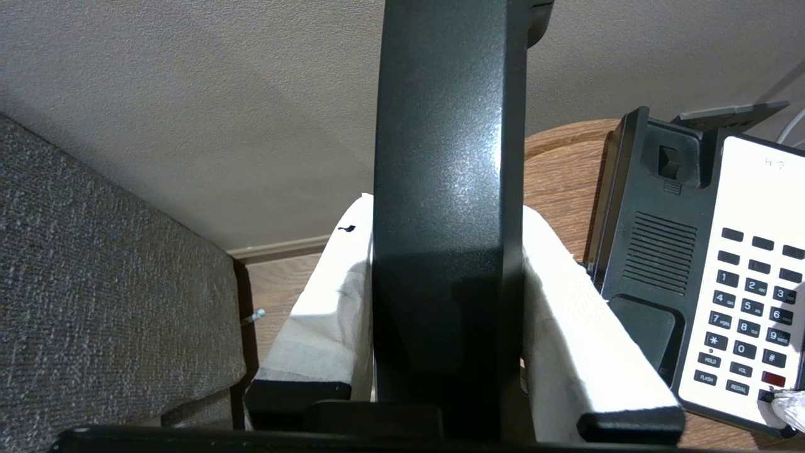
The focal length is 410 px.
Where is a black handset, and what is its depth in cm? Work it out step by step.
Position in the image: (449, 189)
Edges: (375, 207), (521, 220)
Span in pixels = √((521 - 375)² + (220 - 207)²) = 147 px
Real span ≈ 3.3 cm
Depth = focal length × real span / span in pixels = 410 × 3.3 / 147 = 9.2 cm
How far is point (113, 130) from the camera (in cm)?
40.6
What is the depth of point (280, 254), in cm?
91.5
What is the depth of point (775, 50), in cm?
46.2
